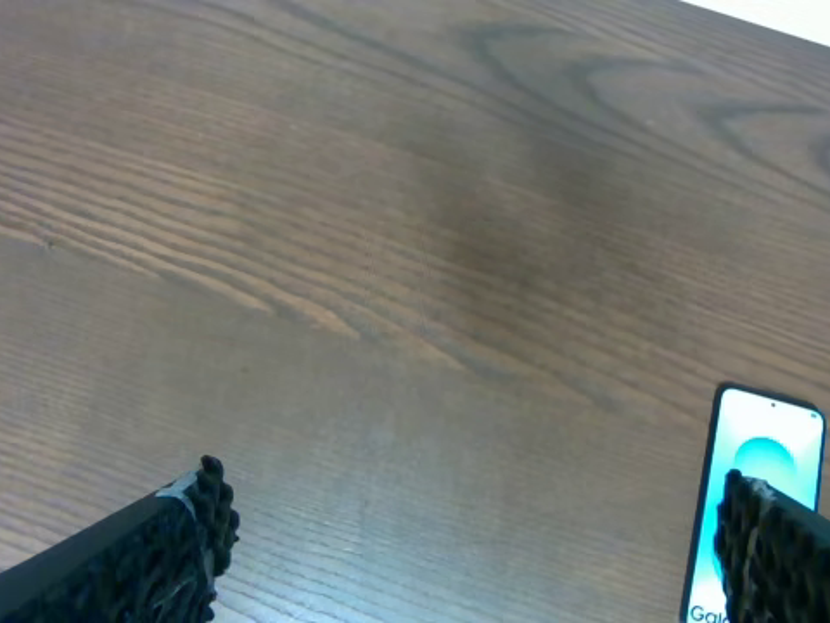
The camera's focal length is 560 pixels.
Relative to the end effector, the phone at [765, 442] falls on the right.
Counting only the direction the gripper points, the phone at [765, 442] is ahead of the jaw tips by 225 millimeters.
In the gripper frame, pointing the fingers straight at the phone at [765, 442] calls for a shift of 189 millimeters to the right and 168 millimeters down.
